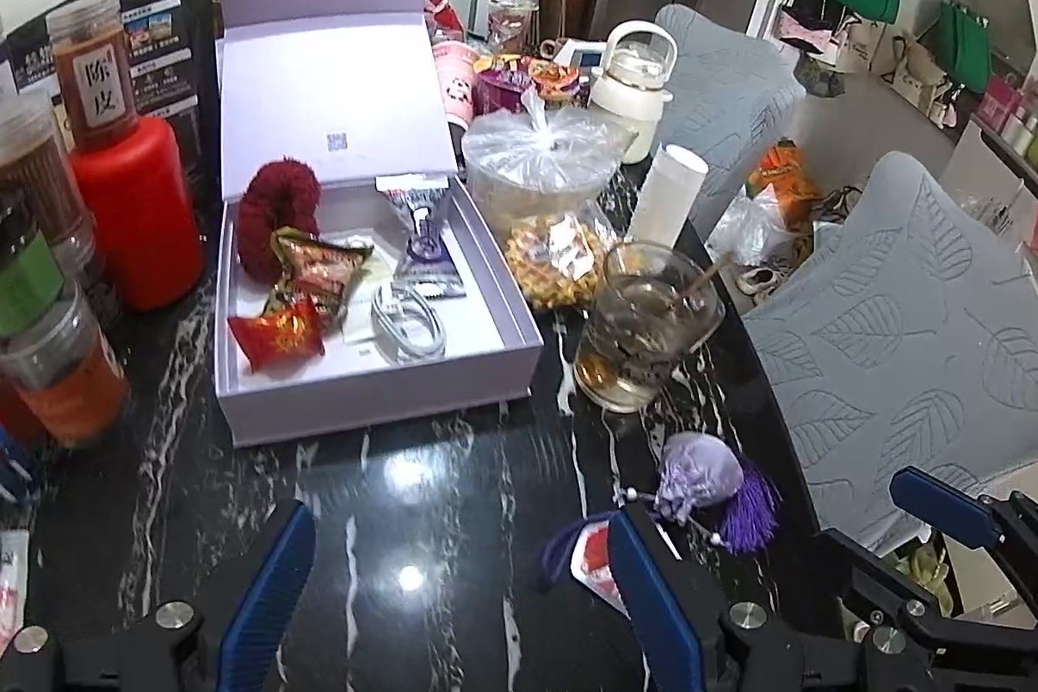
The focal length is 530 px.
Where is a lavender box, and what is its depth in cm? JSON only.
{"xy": [326, 69], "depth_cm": 46.2}
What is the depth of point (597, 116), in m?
0.465
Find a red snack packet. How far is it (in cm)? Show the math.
Position in the image: (287, 333)
Edges: (239, 346), (319, 324)
Span in the image = sqrt((319 - 239)^2 + (346 - 324)^2) = 83 px
Physical span: about 6.1 cm
Depth = focal length * physical span / span in the image = 530 * 6.1 / 83 = 39.0 cm
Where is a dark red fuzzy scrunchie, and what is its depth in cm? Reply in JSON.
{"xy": [283, 193], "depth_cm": 40.4}
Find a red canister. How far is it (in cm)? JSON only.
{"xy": [135, 189], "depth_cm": 32.8}
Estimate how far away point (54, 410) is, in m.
0.286
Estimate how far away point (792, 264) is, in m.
1.673
